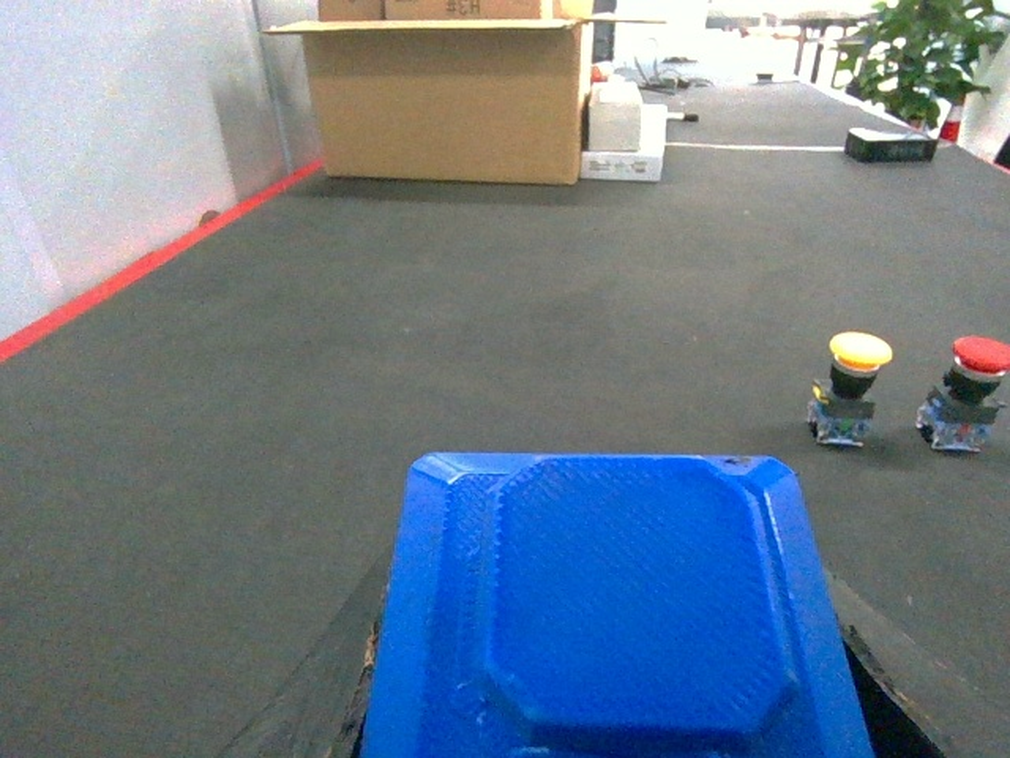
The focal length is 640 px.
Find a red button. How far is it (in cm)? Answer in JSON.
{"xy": [980, 354], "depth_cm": 43.0}
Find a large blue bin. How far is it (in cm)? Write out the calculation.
Position in the image: (587, 607)
Opposite edges: (387, 605), (830, 605)
Size in the image = 830 − 387 = 443 px
Real size ≈ 4.6 cm
Distance from the camera = focal length × real size / size in the image = 640 × 4.6 / 443 = 6.6 cm
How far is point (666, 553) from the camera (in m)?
0.067
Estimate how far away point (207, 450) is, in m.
0.488
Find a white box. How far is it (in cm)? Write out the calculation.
Position in the image: (616, 101)
Opposite edges: (589, 116), (641, 116)
Size in the image = 641 − 589 = 52 px
Real size ≈ 8.7 cm
Distance from the camera = focal length × real size / size in the image = 640 × 8.7 / 52 = 107.1 cm
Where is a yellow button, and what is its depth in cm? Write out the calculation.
Position in the image: (860, 351)
Opposite edges: (832, 351), (892, 351)
Size in the image = 892 − 832 = 60 px
Real size ≈ 4.0 cm
Distance from the camera = focal length × real size / size in the image = 640 × 4.0 / 60 = 42.7 cm
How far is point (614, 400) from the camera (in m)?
0.532
